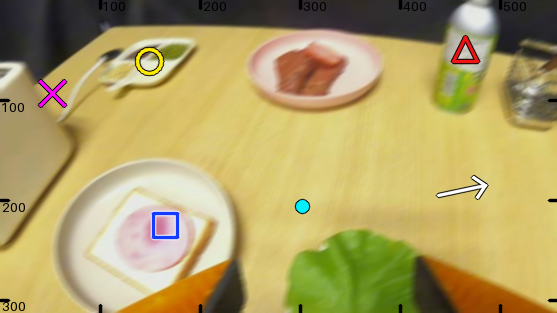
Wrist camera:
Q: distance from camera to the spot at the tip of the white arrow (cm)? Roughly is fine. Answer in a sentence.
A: It's roughly 31 centimetres from the lens.
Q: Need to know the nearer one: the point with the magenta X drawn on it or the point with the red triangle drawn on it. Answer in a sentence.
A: The point with the red triangle drawn on it is the nearer one.
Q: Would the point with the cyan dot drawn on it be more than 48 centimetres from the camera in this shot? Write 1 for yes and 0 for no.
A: 0
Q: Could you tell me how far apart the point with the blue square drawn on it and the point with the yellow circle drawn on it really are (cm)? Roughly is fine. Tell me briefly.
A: About 40 centimetres.
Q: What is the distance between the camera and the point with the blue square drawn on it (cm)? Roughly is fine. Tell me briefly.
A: Depth: 31 centimetres.
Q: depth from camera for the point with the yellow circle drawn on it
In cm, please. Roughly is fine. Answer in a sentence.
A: I'd estimate 57 centimetres.
